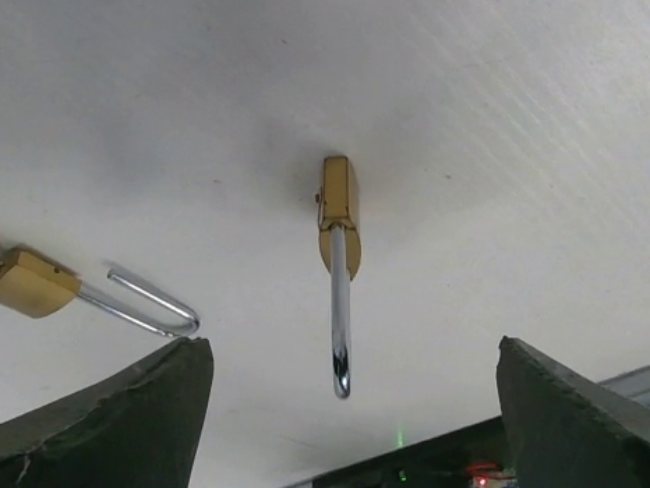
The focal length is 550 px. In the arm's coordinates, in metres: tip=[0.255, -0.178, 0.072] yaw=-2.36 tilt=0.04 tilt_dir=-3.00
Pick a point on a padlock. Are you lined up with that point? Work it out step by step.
Padlock: at (32, 286)
Where the gripper would land: (349, 267)
Gap right in the picture ≈ -0.119 m
Gap up in the picture ≈ -0.034 m
Picture right, in the arm's axes = (cos(yaw), sin(yaw)) = (cos(-2.36), sin(-2.36)) = (-0.710, -0.704)
Picture up, in the arm's axes = (-sin(yaw), cos(yaw)) = (0.704, -0.710)
Move = gap right · picture right + gap up · picture up = -0.119 · (-0.710, -0.704) + (-0.034) · (0.704, -0.710) = (0.061, 0.108) m
New position = tip + move = (0.255, -0.178) + (0.061, 0.108) = (0.316, -0.070) m
Length of the move = √(0.061² + 0.108²) = 0.124 m
Lined up (within 0.02 m)? 0.124 ≥ 0.02, so no
